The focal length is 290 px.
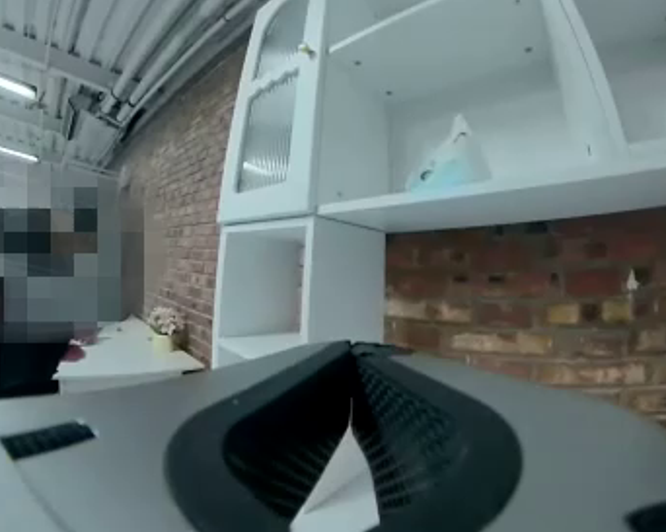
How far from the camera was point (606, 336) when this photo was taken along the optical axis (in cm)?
42.5

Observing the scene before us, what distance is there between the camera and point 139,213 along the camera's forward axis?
2.048 meters

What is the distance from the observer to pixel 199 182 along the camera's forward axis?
1.411 m

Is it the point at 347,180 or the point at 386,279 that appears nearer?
the point at 347,180

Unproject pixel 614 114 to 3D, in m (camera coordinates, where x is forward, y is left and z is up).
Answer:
(0.196, -0.286, 0.138)

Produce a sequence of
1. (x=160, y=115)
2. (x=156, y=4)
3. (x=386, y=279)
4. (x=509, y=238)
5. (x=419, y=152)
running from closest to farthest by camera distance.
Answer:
(x=509, y=238) < (x=419, y=152) < (x=386, y=279) < (x=156, y=4) < (x=160, y=115)

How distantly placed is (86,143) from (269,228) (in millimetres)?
4067

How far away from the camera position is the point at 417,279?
0.669m

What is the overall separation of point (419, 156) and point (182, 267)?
1330 millimetres

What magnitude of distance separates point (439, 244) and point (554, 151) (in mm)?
309

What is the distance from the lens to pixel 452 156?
33.8 centimetres

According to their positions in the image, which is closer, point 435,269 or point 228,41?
point 435,269

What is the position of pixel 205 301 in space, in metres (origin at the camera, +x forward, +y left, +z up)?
(1.282, 0.564, -0.168)

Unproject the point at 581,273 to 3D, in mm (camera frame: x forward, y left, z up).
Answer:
(455, -462, -36)

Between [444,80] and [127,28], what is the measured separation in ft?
8.387

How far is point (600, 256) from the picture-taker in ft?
1.413

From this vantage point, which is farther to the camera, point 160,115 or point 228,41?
point 160,115

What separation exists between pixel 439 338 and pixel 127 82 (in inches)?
104.48

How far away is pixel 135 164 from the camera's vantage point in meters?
2.358

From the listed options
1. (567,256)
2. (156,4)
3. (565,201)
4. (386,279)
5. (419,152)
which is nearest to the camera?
(565,201)

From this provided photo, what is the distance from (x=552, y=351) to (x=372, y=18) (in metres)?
0.888

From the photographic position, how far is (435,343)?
641 millimetres

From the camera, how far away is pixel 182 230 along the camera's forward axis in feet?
4.906
